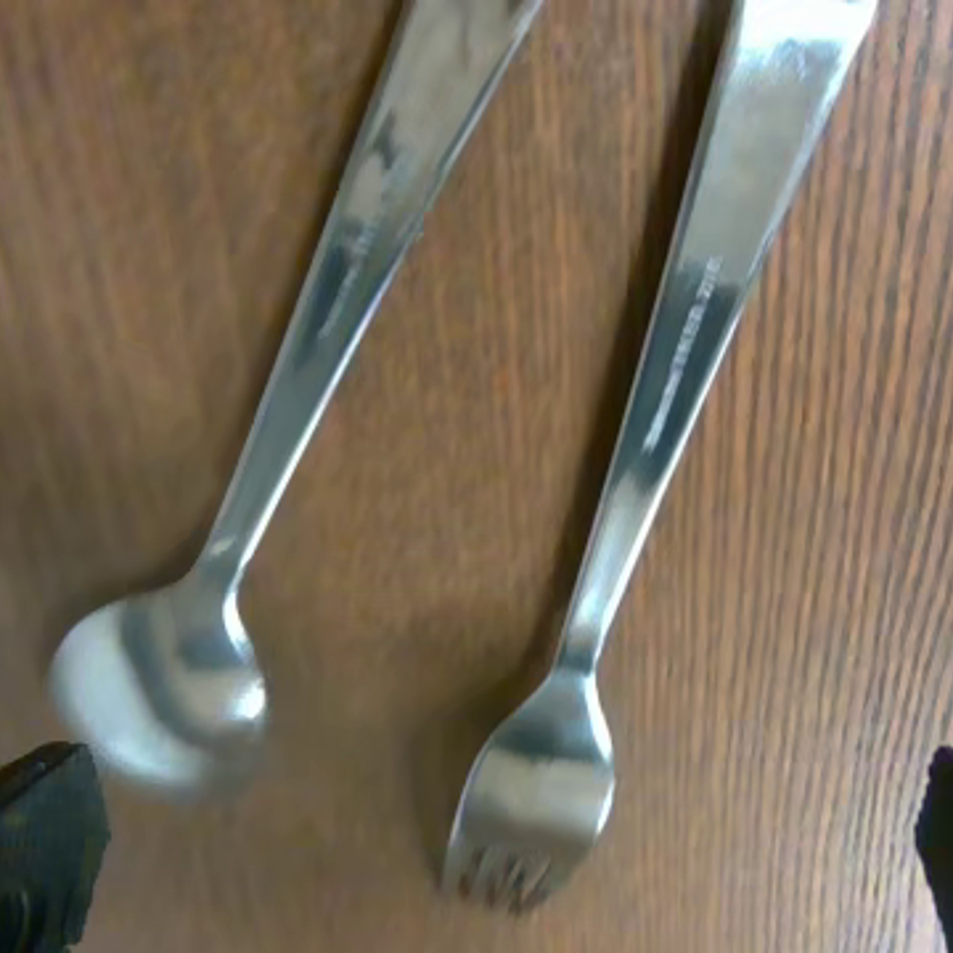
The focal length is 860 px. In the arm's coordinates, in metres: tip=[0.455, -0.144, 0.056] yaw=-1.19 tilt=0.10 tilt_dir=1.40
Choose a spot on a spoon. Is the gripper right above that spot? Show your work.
Spoon: at (157, 686)
Going straight down, the gripper lands at: (531, 539)
Offset right in the picture ≈ -0.069 m
Offset up in the picture ≈ -0.030 m
Picture right, in the arm's axes = (cos(yaw), sin(yaw)) = (cos(-1.19), sin(-1.19)) = (0.372, -0.928)
Picture up, in the arm's axes = (-sin(yaw), cos(yaw)) = (0.928, 0.372)
Move = offset right × picture right + offset up × picture up = -0.069 × (0.372, -0.928) + (-0.030) × (0.928, 0.372) = (-0.054, 0.053) m
Goal = tip + move = (0.455, -0.144) + (-0.054, 0.053) = (0.401, -0.091) m
Length of the move = √((-0.054)² + 0.053²) = 0.076 m
Lined up (within 0.02 m)? 0.076 ≥ 0.02, so no
